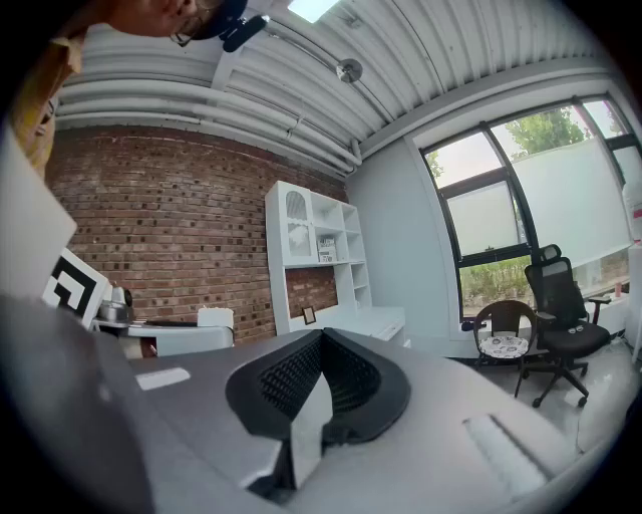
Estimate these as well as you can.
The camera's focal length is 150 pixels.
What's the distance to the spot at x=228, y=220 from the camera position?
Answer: Approx. 105.5 centimeters
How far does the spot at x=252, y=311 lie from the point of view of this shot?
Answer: Approx. 104.5 centimeters
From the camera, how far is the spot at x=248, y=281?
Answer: Approx. 107.5 centimeters
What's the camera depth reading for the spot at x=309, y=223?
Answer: Approx. 116.2 centimeters
